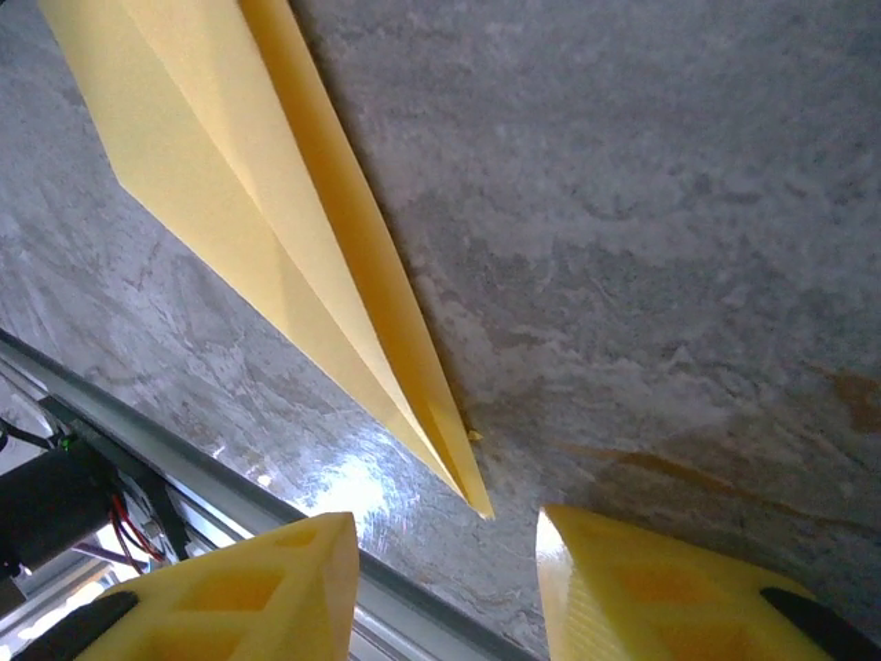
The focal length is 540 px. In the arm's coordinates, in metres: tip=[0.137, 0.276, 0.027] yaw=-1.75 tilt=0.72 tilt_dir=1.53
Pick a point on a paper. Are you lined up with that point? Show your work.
Paper: pixel (222, 134)
Spot straight below the gripper: (496, 487)
Offset right in the picture: about -0.065 m
Offset up in the picture: about 0.058 m
Picture right, in the arm's axes = (cos(yaw), sin(yaw)) = (cos(-1.75), sin(-1.75)) = (-0.178, -0.984)
Picture up, in the arm's axes = (-sin(yaw), cos(yaw)) = (0.984, -0.178)
Move = offset right * picture right + offset up * picture up = -0.065 * (-0.178, -0.984) + 0.058 * (0.984, -0.178) = (0.069, 0.054) m
Target = tip + move = (0.137, 0.276) + (0.069, 0.054) = (0.206, 0.330) m
Length of the move = sqrt(0.069^2 + 0.054^2) = 0.088 m
Lined up (within 0.02 m)? 0.088 >= 0.02, so no
